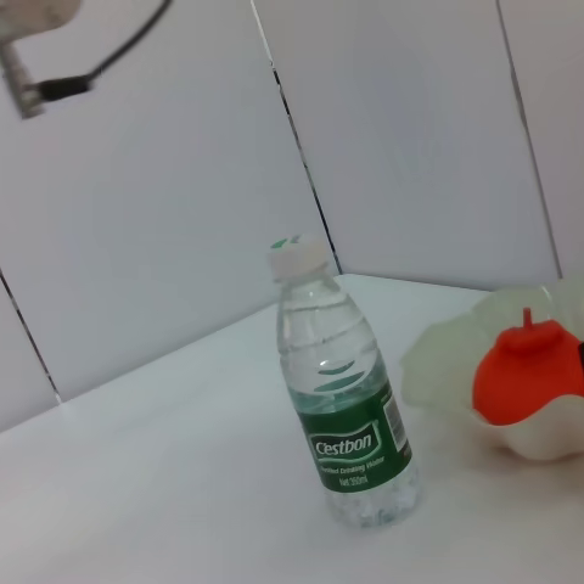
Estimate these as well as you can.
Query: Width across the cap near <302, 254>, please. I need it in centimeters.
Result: The cap near <302, 254>: about 2.3cm.
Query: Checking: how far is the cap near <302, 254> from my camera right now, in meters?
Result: That's 0.415m.
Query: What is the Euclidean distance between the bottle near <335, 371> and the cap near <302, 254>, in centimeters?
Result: It comes to 7.0cm.
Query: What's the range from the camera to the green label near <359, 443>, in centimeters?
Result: 42.7cm from the camera.
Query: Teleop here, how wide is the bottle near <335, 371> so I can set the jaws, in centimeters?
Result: Just about 5.8cm.
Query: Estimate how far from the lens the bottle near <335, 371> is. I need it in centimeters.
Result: 42.2cm.
